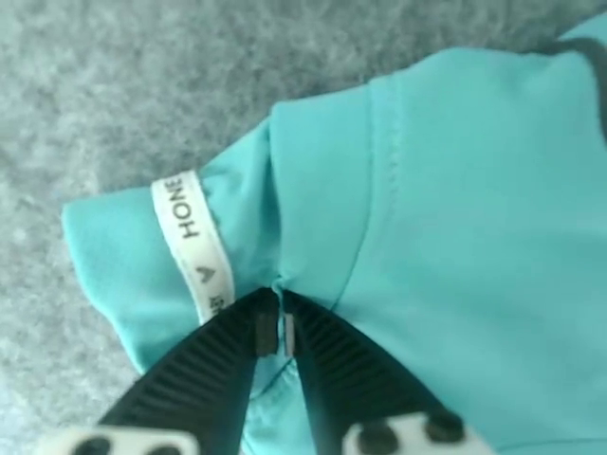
I want to know how far the white neck label at (x=195, y=242) is from the camera.
1) 98 mm 2) 46 mm 3) 21 mm 4) 210 mm
-> 1
Quick one: depth of the teal shirt at (x=447, y=189)?
1) 99 mm 2) 51 mm
-> 1
From the camera, how far is the surface at (x=33, y=79)?
1) 201 mm 2) 42 mm 3) 92 mm 4) 442 mm
-> 3
How far away does the surface at (x=494, y=355) sit from the point where this was shot?
1) 124 mm 2) 77 mm 3) 200 mm
-> 1
distance camera the surface at (x=505, y=81)
1) 215 mm 2) 139 mm 3) 90 mm
-> 3
